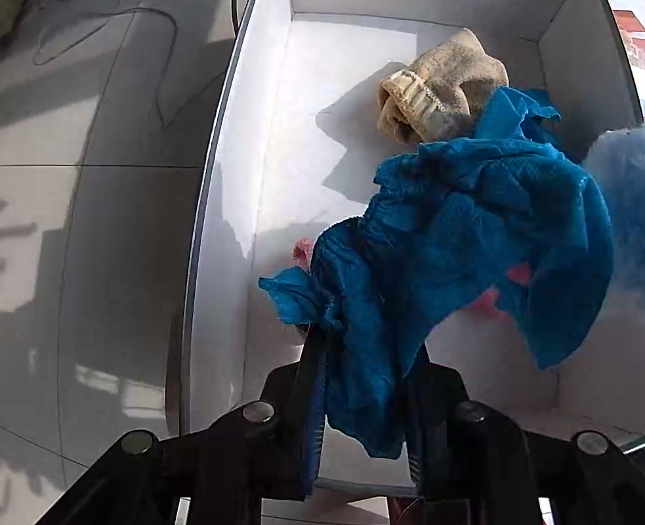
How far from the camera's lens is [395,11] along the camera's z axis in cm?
25.5

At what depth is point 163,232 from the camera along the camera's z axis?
32.74 inches

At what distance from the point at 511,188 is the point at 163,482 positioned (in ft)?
0.334

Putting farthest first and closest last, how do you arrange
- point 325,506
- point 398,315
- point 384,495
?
point 325,506
point 384,495
point 398,315

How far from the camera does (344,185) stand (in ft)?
0.806

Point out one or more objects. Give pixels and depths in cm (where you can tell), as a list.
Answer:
- beige sock [437,88]: 20.3 cm
- white open box [267,100]
- blue cloth [471,232]: 9.3 cm

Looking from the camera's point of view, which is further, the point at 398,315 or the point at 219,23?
the point at 219,23

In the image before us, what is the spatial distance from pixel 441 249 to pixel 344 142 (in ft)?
0.559

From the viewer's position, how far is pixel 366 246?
0.358 ft

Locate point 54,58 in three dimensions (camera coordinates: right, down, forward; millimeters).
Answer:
(-848, -596, 923)

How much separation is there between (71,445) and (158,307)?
46.3 cm

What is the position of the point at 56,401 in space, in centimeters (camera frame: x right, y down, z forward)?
(-67.3, 35.7, 81.0)

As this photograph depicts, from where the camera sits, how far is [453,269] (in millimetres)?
95

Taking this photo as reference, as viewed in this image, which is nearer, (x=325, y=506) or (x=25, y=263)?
(x=325, y=506)

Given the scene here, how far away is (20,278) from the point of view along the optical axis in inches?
33.49

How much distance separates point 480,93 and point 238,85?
133 mm

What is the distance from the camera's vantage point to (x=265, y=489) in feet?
0.225

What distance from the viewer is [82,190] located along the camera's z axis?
0.861 m
